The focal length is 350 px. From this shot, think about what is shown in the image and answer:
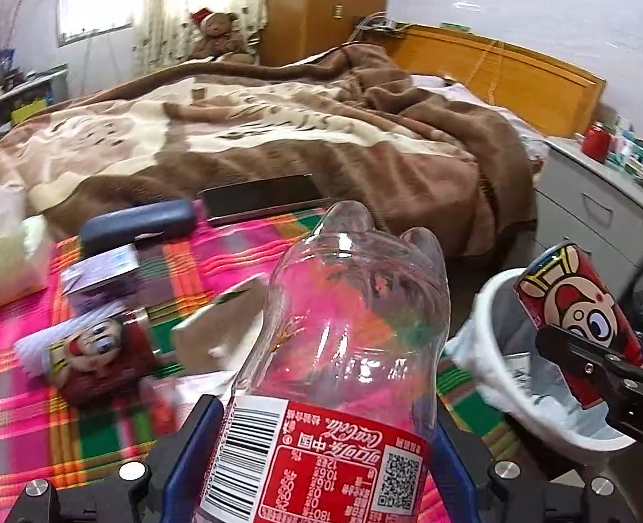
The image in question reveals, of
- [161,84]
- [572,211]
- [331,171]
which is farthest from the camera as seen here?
[161,84]

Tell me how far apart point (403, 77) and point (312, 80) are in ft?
1.368

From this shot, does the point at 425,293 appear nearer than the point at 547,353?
Yes

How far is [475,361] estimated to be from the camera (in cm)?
27.8

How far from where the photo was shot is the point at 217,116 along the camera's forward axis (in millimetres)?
931

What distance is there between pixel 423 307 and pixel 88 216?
1.840 feet

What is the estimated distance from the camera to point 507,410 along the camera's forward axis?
0.237m

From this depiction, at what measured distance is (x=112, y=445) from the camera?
190 mm

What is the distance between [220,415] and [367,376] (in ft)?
0.163

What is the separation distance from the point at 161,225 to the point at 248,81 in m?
1.221

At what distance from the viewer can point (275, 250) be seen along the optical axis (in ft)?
1.224

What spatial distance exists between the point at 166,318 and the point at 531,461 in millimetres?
325

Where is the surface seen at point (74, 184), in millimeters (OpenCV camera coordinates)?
(-486, -169, 569)

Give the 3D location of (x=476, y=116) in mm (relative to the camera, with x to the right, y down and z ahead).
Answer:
(418, -407, 847)

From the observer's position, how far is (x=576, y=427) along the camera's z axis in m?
0.335

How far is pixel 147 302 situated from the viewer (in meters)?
0.301

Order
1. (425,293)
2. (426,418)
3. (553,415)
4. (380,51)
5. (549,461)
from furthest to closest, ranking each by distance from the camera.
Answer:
1. (380,51)
2. (553,415)
3. (549,461)
4. (425,293)
5. (426,418)

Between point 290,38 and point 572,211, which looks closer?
point 572,211

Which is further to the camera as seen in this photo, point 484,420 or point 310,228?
point 310,228

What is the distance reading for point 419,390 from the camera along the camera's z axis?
93 mm

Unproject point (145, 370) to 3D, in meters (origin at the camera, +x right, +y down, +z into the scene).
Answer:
(-0.128, 0.076, 0.224)

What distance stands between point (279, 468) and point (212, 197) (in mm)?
406

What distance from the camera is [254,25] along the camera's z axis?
210.3 cm
